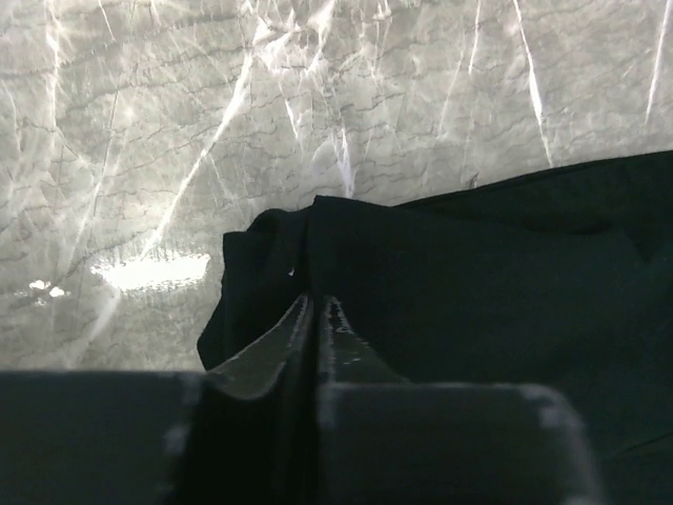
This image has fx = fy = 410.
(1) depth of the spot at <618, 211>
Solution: That's 20.1 centimeters.
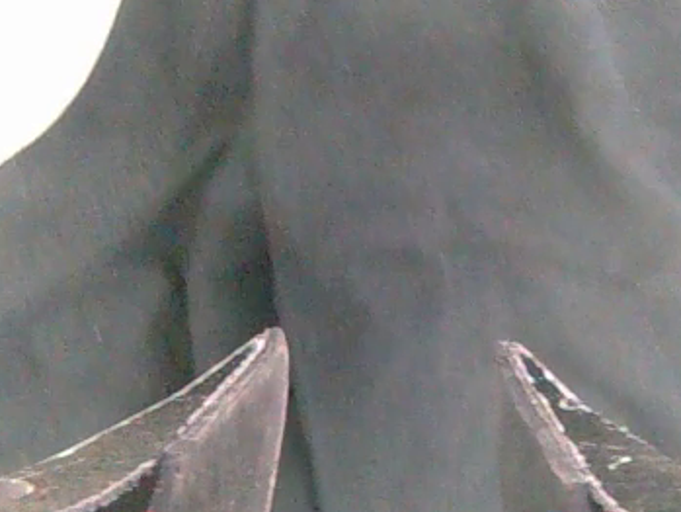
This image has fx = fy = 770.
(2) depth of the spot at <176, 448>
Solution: That's 9.1 centimeters.
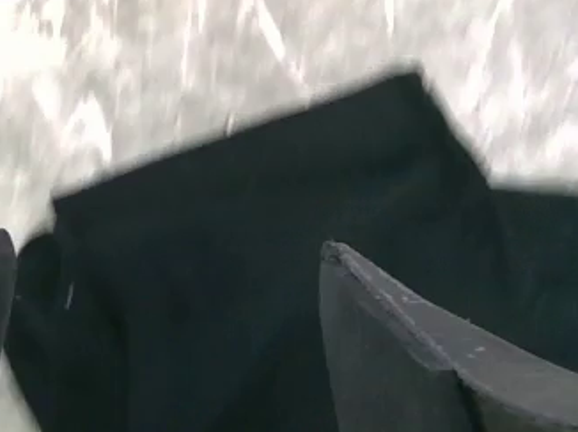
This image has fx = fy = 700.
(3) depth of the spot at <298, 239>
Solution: That's 31.0 centimeters.
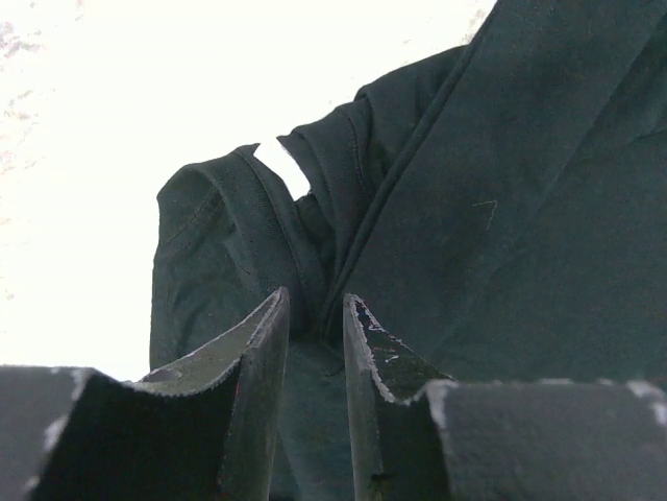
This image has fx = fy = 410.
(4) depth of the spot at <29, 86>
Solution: That's 19.0 centimeters.
